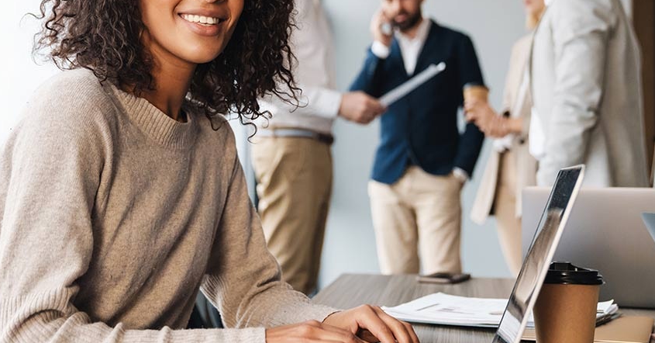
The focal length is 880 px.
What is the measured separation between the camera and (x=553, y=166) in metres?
2.56

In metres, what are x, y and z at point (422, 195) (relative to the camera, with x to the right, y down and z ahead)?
(0.40, 0.10, 3.75)

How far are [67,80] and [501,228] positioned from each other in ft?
7.97

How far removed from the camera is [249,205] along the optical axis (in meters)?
1.47

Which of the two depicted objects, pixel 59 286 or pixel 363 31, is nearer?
pixel 59 286

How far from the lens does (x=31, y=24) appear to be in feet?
6.43

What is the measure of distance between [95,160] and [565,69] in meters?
1.78

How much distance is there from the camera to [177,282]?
4.16 ft

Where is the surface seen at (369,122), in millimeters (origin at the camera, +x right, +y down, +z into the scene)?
(158, -187, 3345)

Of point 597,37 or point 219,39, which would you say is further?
point 597,37

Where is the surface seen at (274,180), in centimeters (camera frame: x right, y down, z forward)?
(-19, 3, 317)

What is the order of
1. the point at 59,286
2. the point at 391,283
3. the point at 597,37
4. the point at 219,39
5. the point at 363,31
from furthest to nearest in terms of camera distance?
1. the point at 363,31
2. the point at 597,37
3. the point at 391,283
4. the point at 219,39
5. the point at 59,286

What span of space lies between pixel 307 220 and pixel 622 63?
3.99 ft

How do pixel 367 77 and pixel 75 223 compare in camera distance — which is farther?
pixel 367 77

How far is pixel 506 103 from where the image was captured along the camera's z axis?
382 cm

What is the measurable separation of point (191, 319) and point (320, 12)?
6.46ft

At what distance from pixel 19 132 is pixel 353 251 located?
15.0 ft

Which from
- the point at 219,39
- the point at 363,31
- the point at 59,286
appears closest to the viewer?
the point at 59,286

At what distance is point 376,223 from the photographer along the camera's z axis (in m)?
3.85

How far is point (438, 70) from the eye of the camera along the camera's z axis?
385cm

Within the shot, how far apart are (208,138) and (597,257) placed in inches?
26.2

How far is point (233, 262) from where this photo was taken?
144 centimetres

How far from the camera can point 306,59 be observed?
3.22 meters
